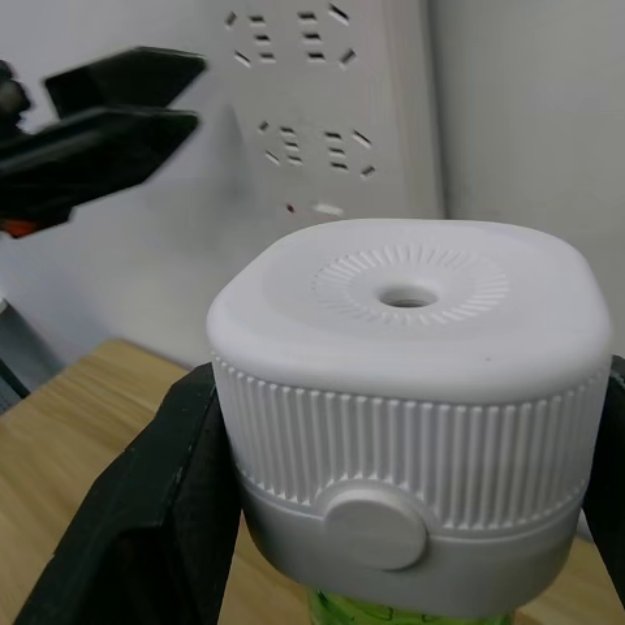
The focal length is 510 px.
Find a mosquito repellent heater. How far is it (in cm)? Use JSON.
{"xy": [410, 404], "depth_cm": 5.7}
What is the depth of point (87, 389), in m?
0.545
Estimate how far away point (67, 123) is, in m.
0.194
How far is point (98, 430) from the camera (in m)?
0.495
